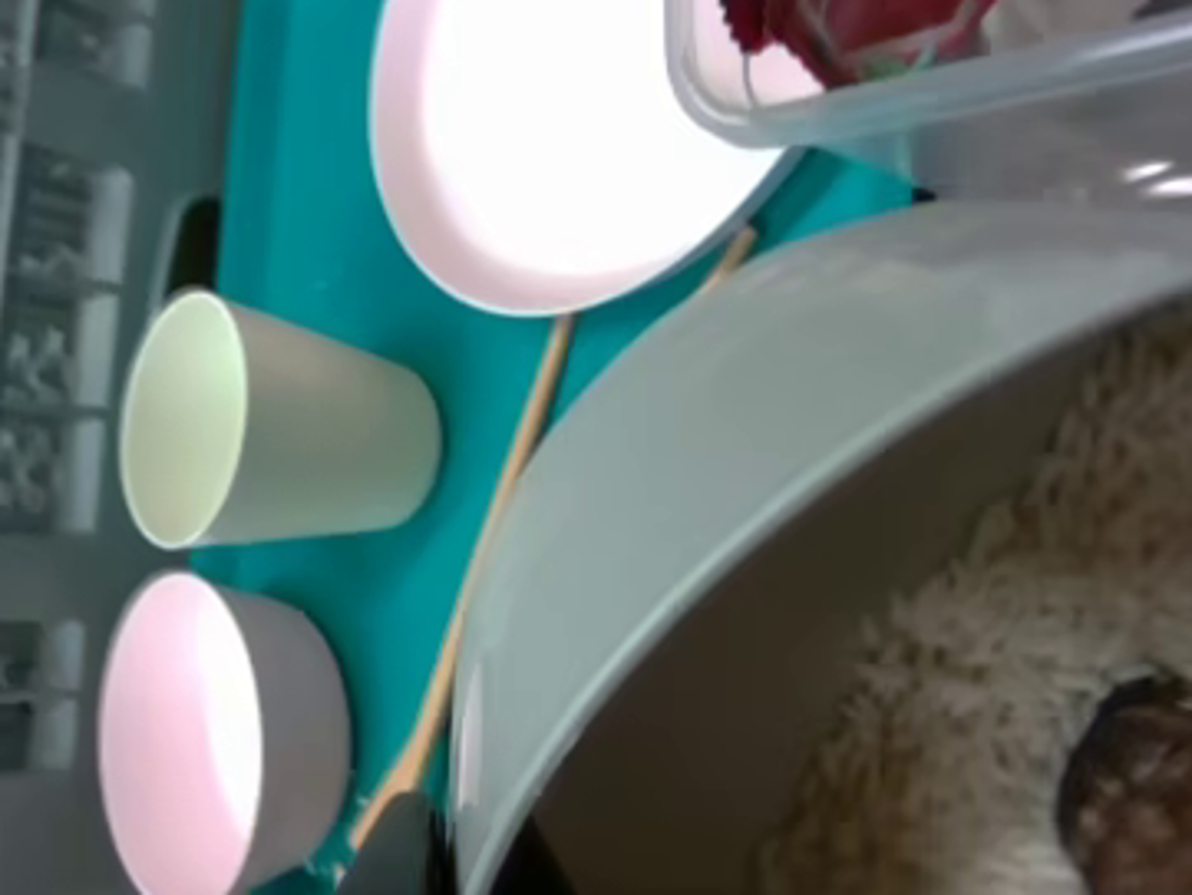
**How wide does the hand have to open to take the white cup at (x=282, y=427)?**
7 cm wide.

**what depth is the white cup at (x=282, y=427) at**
Roughly 30 cm from the viewpoint.

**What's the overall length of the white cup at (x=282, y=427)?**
Best guess, 10 cm.

